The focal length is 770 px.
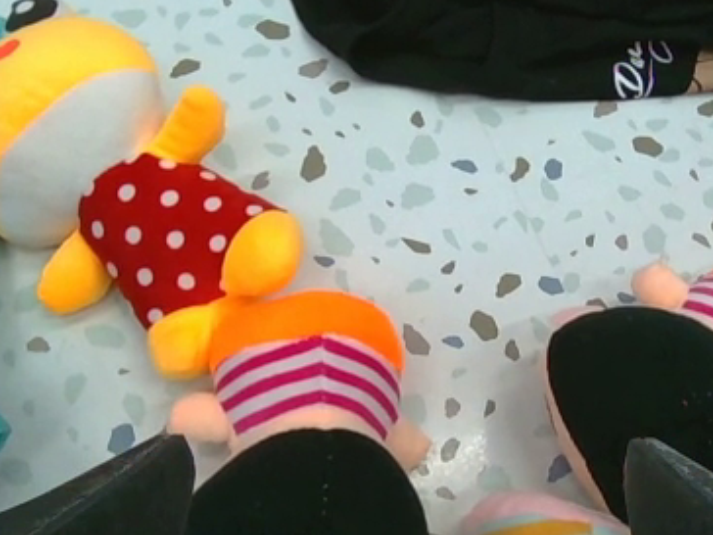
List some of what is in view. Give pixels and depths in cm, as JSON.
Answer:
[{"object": "black-haired doll", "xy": [300, 500], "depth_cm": 28.5}, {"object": "yellow bear", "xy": [143, 206], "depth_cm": 37.1}]

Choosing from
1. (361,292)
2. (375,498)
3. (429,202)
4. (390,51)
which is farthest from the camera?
(390,51)

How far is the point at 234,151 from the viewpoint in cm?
46.2

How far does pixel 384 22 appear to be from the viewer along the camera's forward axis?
18.51 inches

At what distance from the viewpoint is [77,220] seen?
388mm

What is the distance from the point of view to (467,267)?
0.440 metres

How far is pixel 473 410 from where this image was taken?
40.2cm

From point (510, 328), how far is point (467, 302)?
2.8 centimetres

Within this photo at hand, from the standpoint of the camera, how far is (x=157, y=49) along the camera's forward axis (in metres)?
0.489

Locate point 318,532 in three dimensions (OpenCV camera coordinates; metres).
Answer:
(-0.014, 0.098, 0.278)

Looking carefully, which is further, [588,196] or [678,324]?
[588,196]

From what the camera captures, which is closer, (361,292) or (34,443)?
(34,443)

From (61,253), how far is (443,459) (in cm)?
21.5

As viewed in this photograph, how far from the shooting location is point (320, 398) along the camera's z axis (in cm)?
32.6

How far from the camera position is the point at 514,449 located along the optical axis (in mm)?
393

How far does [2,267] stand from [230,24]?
0.203 m

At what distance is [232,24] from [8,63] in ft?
0.539

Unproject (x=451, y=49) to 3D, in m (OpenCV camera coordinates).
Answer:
(0.062, -0.138, 0.497)
